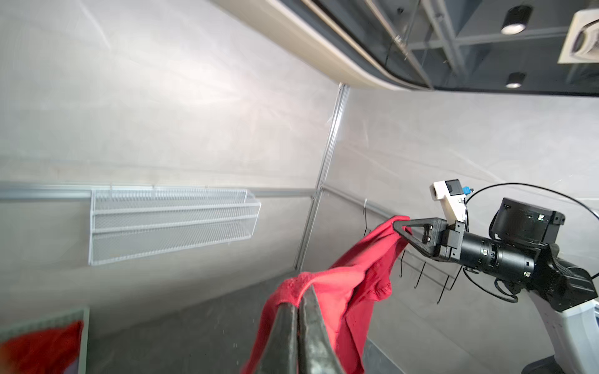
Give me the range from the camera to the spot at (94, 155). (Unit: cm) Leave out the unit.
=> 51
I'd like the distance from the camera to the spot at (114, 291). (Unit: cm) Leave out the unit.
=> 63
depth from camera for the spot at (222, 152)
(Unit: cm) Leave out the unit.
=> 72
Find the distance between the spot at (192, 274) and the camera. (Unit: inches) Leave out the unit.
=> 31
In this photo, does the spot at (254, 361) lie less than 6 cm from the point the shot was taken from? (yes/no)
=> No.
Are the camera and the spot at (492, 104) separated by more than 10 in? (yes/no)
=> Yes.
